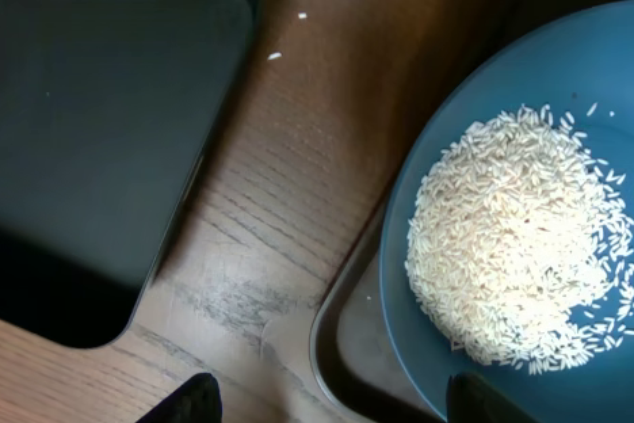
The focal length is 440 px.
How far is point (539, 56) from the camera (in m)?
0.180
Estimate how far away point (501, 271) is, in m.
0.223
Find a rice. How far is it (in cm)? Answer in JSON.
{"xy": [516, 218], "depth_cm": 21.5}
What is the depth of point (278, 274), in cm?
23.4
